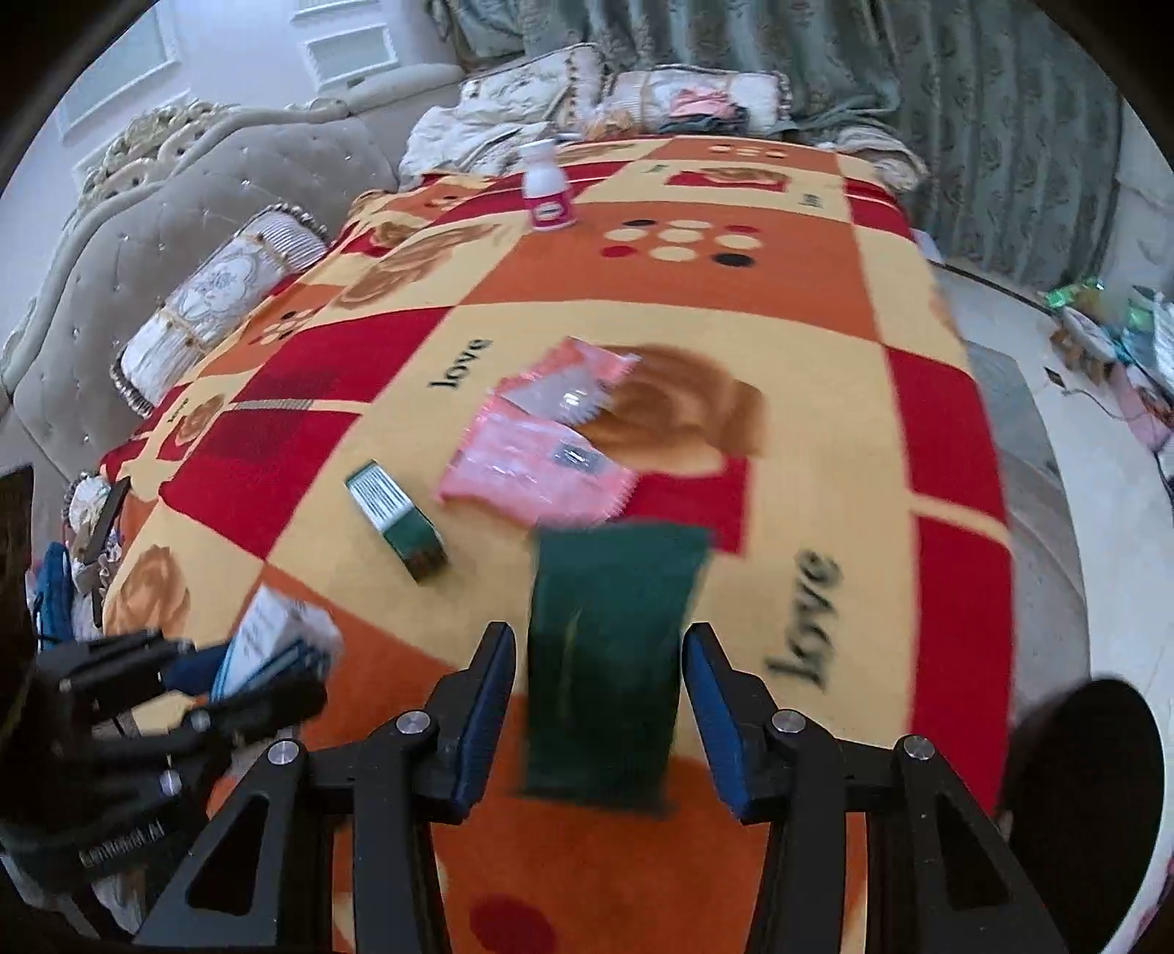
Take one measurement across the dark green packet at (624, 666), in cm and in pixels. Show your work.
Real span ≈ 3.7 cm
Endpoints: (527, 659), (680, 670)
Apparent span = √((680 - 527)² + (670 - 659)²) = 153 px
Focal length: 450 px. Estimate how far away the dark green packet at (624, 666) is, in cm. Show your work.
Distance from the camera = focal length × real span / apparent span = 450 × 3.7 / 153 = 10.9 cm
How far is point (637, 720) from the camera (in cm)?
10.5
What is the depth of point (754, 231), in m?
0.350
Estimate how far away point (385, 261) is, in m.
0.473
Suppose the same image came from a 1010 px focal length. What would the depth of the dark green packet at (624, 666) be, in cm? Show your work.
Distance from the camera = focal length × real span / apparent span = 1010 × 3.7 / 153 = 24.4 cm
